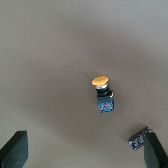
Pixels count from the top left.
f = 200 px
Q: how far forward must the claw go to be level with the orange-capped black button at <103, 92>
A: 0.293 metres
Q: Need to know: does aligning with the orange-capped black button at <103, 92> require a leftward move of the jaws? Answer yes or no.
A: no
